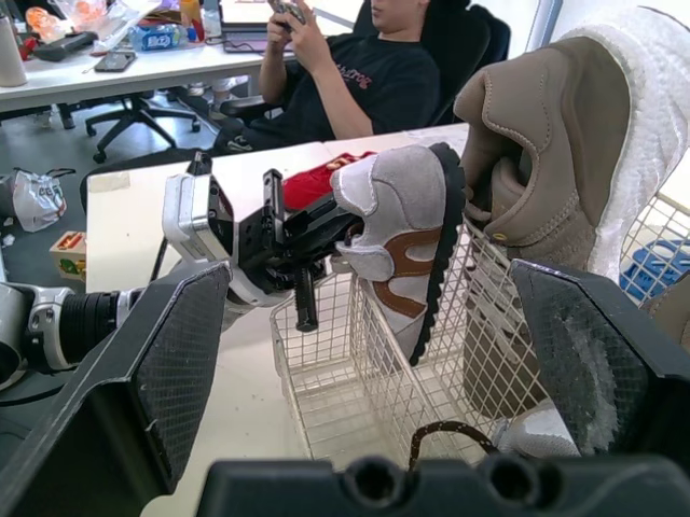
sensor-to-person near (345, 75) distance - 1.010 meters
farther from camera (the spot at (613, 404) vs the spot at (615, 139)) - The spot at (615, 139)
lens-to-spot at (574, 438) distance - 0.075 meters
